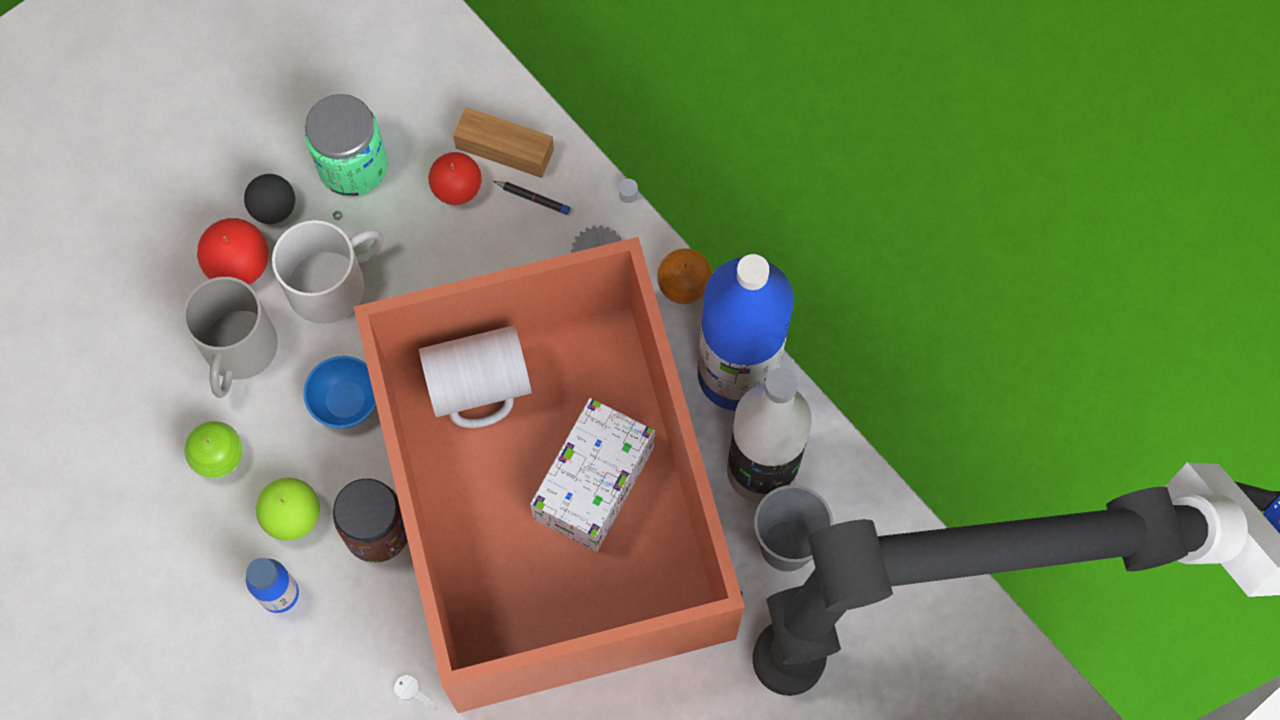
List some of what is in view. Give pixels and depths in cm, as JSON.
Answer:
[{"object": "pen", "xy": [534, 197], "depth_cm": 216.2}, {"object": "bottle", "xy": [768, 436], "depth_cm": 186.1}]

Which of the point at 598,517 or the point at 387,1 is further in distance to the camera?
the point at 387,1

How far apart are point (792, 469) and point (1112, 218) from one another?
1.09 m

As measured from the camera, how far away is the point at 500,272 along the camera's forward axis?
196.1 centimetres

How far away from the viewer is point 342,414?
6.844 feet

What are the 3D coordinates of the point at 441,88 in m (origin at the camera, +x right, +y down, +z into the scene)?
(-0.230, -0.314, 2.217)

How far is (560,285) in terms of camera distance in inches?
79.16

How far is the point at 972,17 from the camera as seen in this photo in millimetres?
2952

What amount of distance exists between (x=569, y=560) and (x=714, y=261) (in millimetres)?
884

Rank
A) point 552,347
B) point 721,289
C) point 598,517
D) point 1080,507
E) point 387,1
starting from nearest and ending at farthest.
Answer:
point 721,289
point 598,517
point 552,347
point 387,1
point 1080,507

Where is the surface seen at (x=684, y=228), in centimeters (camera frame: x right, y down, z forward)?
(6.6, -19.5, 283.8)

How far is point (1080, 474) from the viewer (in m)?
2.72

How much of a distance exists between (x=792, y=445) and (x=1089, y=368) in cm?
102.4

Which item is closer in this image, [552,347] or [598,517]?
[598,517]

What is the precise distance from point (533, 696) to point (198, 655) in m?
0.35

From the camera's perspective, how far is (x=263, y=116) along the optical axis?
2.21 metres

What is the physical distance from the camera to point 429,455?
2.07 m

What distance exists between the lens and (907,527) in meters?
2.05
